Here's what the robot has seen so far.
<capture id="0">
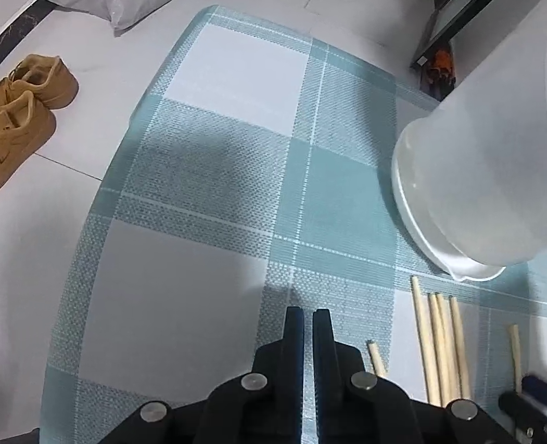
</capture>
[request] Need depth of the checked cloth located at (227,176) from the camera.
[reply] Approximately 0.155 metres.
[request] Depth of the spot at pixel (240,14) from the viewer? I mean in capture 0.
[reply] Approximately 0.197 metres.
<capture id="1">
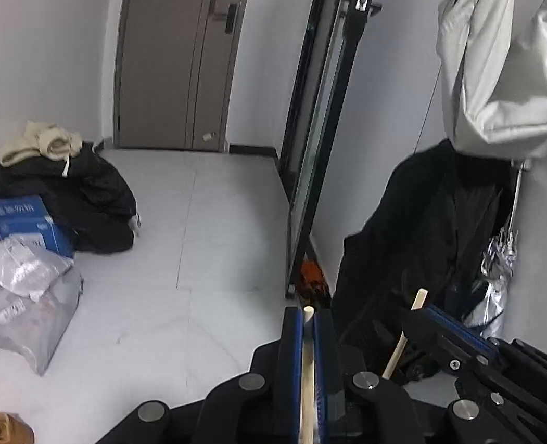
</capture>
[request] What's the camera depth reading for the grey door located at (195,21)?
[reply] Approximately 1.807 metres.
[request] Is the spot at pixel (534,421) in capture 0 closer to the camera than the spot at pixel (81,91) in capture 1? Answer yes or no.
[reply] Yes.
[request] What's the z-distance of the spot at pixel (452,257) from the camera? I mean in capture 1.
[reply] Approximately 0.350 metres.
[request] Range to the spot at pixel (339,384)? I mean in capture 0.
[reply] Approximately 0.071 metres.
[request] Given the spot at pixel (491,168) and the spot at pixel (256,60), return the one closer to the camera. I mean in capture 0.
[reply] The spot at pixel (491,168).
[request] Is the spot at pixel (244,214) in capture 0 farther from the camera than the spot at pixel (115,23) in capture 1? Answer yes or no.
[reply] No.
